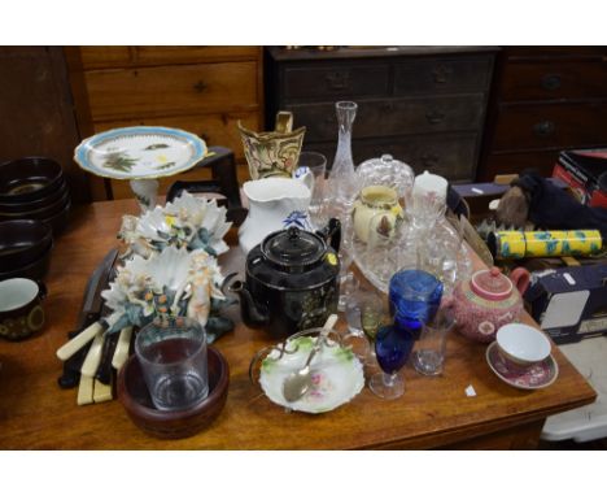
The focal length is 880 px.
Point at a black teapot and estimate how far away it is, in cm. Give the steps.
Pixel: (291, 281)
Edge pixels: (248, 325), (340, 225)
Size in pixels = sqrt((340 - 248)^2 + (325 - 225)^2) = 136 px
Physical size: about 20.6 cm
Depth = focal length * physical size / size in pixels = 880 * 20.6 / 136 = 133.3 cm
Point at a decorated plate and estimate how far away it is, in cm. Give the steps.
Pixel: (139, 152)
Edge pixels: (74, 156), (205, 149)
Size in pixels = sqrt((205 - 74)^2 + (156 - 149)^2) = 131 px
Physical size: about 24.0 cm
Depth = focal length * physical size / size in pixels = 880 * 24.0 / 131 = 161.2 cm
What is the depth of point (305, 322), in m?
1.348
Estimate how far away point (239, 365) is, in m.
1.335
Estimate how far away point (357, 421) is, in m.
1.251
